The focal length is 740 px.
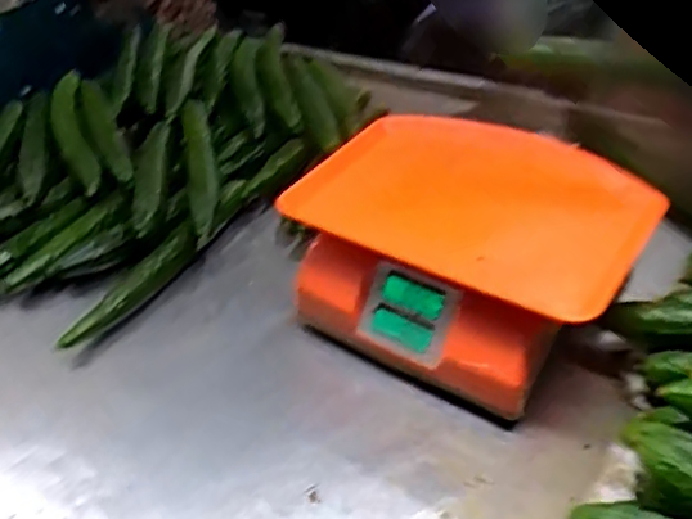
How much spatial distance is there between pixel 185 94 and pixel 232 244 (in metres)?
0.231

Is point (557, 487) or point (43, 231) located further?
point (43, 231)

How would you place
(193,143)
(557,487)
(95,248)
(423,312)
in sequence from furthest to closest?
(193,143), (95,248), (423,312), (557,487)

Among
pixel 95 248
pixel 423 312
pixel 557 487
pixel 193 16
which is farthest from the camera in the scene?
pixel 193 16

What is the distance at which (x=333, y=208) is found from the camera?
687mm

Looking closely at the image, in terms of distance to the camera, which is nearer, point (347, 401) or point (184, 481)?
point (184, 481)

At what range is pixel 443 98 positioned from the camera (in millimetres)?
1026

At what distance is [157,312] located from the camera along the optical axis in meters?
0.751

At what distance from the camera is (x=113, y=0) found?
109.0 cm

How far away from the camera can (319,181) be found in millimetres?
694

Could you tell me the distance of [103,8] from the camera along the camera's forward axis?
1.039m

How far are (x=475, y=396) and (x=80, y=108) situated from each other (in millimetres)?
606

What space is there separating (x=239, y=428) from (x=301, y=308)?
123 millimetres

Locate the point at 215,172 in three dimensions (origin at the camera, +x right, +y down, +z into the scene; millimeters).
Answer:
(-149, -99, 844)

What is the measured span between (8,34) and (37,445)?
53.1 cm

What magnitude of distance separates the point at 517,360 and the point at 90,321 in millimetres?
403

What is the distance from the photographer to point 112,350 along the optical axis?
0.717 m

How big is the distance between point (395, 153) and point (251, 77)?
13.43 inches

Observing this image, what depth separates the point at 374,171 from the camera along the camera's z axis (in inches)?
27.66

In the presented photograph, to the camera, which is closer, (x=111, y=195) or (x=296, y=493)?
(x=296, y=493)

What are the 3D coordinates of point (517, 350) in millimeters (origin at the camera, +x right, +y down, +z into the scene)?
(138, 73, 593)

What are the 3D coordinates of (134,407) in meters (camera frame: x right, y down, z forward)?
(-0.188, 0.132, 0.656)

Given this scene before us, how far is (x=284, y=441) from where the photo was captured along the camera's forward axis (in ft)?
2.052
